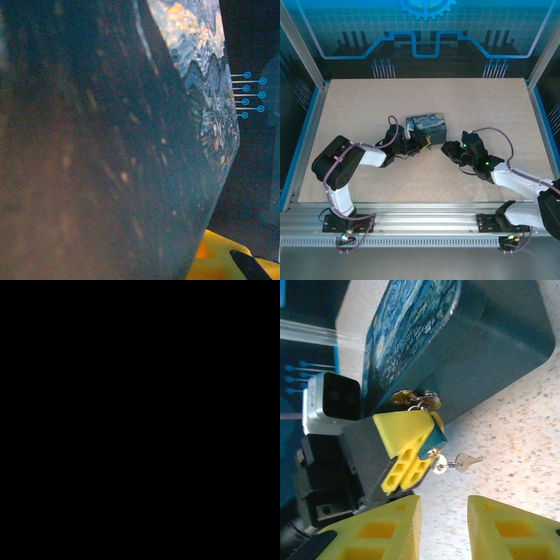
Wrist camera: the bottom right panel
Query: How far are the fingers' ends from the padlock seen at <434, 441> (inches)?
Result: 3 inches
